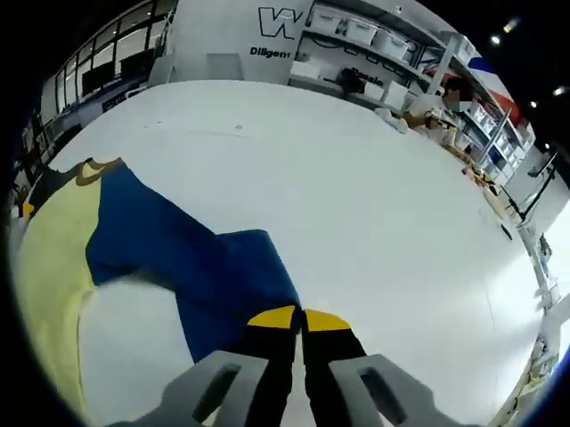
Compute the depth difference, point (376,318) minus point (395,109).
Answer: About -1.426 metres
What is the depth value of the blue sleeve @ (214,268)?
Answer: About 0.138 metres
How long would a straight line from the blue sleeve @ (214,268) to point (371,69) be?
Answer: About 2.726 metres
